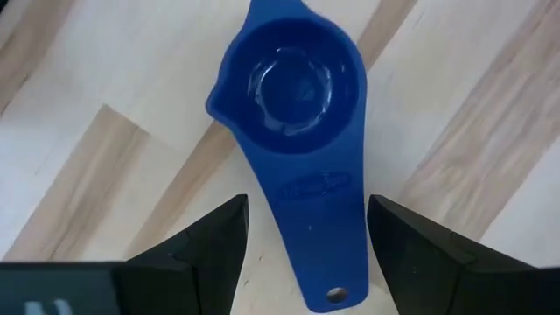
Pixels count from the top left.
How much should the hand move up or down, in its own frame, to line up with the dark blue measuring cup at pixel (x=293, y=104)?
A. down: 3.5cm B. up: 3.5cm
B
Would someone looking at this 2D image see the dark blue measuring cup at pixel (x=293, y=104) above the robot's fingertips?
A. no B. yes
B
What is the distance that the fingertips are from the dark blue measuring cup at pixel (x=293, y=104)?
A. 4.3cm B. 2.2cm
A
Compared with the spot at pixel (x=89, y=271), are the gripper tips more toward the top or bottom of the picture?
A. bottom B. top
B
